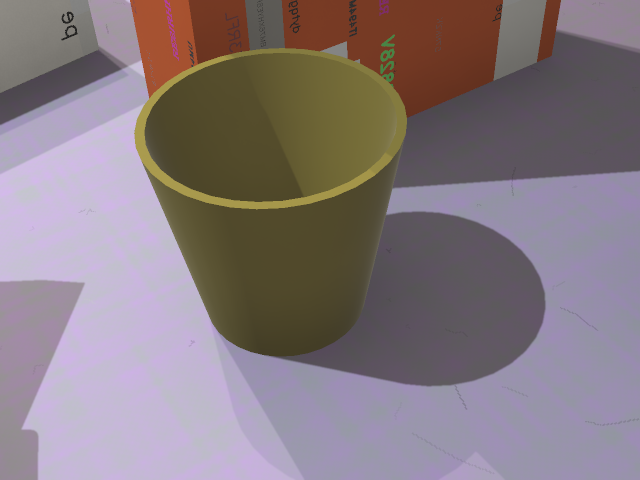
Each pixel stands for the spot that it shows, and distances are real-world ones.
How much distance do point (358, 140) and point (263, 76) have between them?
39 millimetres

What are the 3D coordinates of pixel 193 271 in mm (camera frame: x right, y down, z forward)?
(-40, 10, 281)

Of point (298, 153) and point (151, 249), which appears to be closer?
point (298, 153)

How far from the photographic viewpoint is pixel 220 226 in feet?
0.81

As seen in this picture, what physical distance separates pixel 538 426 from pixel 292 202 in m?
0.11

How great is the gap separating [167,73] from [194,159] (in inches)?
2.57

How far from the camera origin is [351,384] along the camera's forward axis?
0.29 meters

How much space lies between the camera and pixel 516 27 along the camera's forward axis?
401 mm

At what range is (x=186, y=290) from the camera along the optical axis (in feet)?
1.05

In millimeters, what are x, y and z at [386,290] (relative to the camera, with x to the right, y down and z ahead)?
(24, 18, 318)

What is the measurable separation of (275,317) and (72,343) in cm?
7.7

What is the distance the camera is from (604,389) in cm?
28.4

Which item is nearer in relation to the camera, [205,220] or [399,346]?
[205,220]

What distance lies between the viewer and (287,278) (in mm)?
262

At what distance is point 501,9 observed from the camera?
38.8 centimetres

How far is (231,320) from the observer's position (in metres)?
0.29

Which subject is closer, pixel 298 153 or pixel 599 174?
pixel 298 153
